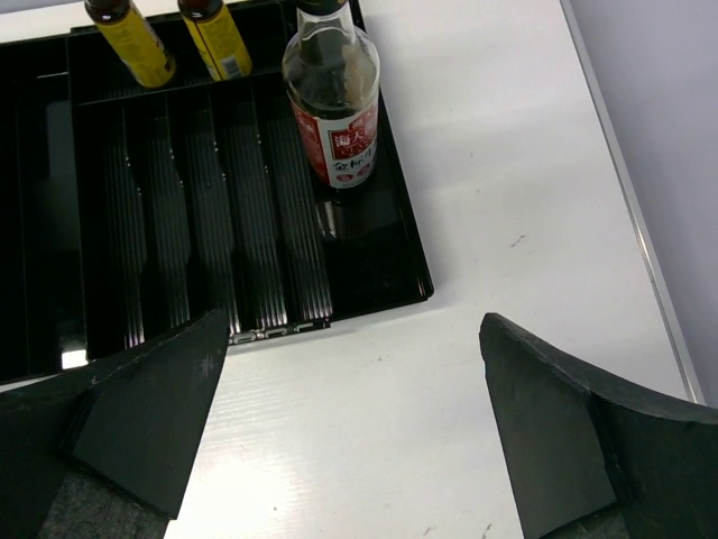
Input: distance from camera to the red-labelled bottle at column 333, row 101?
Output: About 11.2 inches.
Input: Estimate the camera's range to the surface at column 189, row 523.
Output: About 15.5 inches.
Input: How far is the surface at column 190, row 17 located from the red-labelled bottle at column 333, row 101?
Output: About 7.1 inches.
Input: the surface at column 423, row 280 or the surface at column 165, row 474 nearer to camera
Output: The surface at column 165, row 474.
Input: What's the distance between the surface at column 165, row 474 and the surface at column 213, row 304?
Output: About 13.0 inches.
